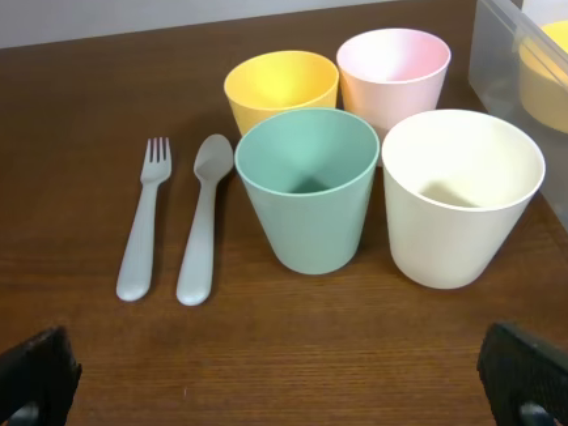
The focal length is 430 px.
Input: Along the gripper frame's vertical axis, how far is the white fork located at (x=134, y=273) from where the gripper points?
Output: 99 millimeters down
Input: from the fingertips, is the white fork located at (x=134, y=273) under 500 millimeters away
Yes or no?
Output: Yes
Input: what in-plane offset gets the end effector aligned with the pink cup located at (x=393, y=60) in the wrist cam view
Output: 84 millimeters to the right, then 24 millimeters up
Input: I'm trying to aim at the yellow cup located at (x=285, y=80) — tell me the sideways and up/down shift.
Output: 2 millimeters to the right, then 11 millimeters up
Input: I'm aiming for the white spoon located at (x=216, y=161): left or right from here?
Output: Left
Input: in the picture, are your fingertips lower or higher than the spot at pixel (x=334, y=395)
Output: Higher
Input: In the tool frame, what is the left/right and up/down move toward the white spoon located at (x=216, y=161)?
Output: 55 millimeters to the left, then 57 millimeters down
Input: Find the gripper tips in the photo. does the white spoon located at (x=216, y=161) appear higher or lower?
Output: Higher
